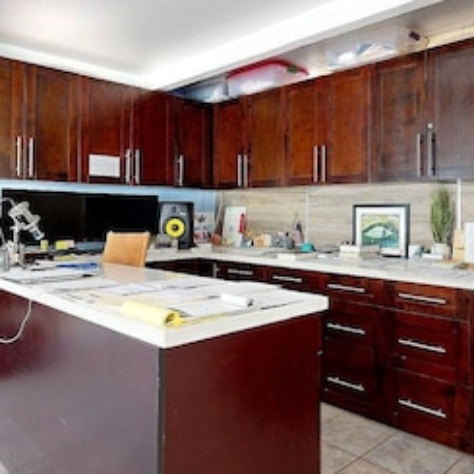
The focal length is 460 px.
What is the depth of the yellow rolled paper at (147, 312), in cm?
124.7
